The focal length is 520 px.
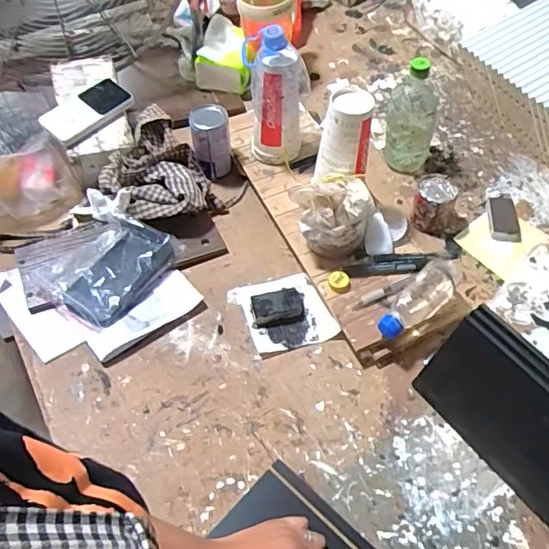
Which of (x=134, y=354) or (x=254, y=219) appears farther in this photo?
(x=254, y=219)

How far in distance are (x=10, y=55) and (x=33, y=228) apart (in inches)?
23.27

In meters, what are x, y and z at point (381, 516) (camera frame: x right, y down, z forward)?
(0.129, 0.290, 0.630)

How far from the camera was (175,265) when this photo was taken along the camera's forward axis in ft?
2.763

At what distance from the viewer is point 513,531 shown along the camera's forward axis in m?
0.624

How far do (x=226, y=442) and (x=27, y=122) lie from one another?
675mm

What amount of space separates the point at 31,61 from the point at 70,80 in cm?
35.0

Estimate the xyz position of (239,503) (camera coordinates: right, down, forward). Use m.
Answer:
(-0.042, 0.270, 0.625)

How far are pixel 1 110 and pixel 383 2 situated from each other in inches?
37.99

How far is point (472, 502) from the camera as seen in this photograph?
0.643 m

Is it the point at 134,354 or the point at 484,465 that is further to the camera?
the point at 134,354

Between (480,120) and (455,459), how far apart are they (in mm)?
703

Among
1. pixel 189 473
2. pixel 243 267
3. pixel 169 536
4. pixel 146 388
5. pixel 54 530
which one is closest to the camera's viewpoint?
pixel 54 530

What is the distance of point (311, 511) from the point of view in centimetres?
61.4

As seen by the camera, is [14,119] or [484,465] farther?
[14,119]

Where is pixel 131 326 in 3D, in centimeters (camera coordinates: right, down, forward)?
(-20.6, 7.4, 76.5)

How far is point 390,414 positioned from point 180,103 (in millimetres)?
760

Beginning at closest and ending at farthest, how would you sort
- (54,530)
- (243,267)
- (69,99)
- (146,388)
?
(54,530) → (146,388) → (243,267) → (69,99)

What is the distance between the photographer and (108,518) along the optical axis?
0.961 ft

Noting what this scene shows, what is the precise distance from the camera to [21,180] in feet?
2.922

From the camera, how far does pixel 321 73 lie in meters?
1.204

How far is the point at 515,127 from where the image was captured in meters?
0.995

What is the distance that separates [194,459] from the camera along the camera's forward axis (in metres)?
0.662
